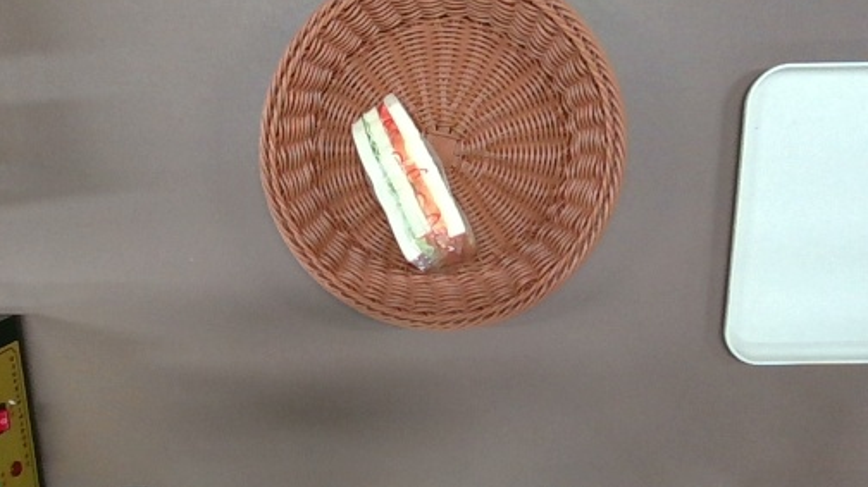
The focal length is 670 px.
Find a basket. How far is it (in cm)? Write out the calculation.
Pixel: (538, 90)
Edge pixels: (260, 143), (624, 143)
Span in pixels = 624 - 260 = 364 px
Actual span ≈ 29.0 cm
Depth = focal length × actual span / span in pixels = 670 × 29.0 / 364 = 53.4 cm
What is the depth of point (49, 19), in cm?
57.6
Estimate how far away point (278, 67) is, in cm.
52.6
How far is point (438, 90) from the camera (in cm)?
56.3
